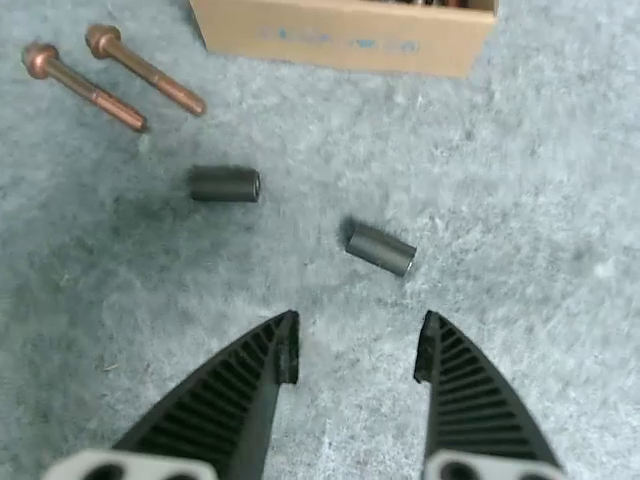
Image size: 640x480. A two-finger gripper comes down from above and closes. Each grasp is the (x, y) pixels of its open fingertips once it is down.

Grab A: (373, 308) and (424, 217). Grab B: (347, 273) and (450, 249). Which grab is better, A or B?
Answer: A

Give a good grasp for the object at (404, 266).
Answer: [[364, 284], [393, 219]]

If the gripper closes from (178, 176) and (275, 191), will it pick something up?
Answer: Yes

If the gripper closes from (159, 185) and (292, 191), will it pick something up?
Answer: Yes

